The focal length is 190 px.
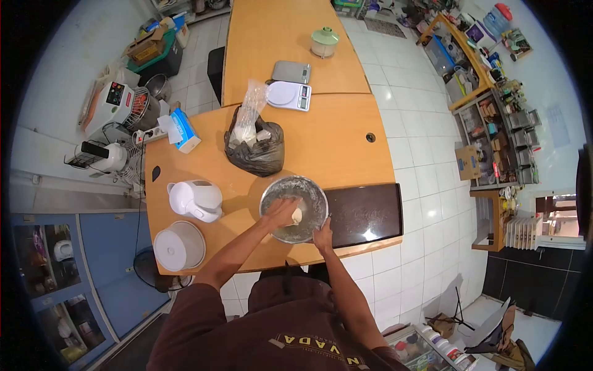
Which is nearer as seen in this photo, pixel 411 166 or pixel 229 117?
pixel 229 117

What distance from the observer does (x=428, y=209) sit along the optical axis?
1514mm

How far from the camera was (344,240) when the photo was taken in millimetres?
749

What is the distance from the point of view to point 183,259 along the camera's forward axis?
0.58 meters

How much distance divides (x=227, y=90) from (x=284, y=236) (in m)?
0.72

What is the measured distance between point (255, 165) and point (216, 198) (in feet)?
0.71

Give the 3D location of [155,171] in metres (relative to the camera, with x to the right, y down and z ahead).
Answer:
(-0.692, -0.099, 0.715)

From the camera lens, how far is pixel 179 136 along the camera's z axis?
0.63 m

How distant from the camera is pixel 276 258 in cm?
72.7

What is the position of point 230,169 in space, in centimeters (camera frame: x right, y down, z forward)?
(-28.6, -9.5, 73.9)

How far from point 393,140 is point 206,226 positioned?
1.65m

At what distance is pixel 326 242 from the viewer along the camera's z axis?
58.1cm

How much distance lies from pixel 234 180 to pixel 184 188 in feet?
0.80

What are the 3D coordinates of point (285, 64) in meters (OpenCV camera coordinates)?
(-0.074, -0.622, 0.773)

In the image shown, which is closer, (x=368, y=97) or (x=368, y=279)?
(x=368, y=97)

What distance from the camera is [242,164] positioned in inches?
26.46

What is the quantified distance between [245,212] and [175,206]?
0.29 metres

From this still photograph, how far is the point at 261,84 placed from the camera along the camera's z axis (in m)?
0.66

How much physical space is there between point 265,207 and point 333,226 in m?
0.29

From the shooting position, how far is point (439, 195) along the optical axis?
153.5 centimetres

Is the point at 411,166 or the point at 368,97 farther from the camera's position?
the point at 411,166
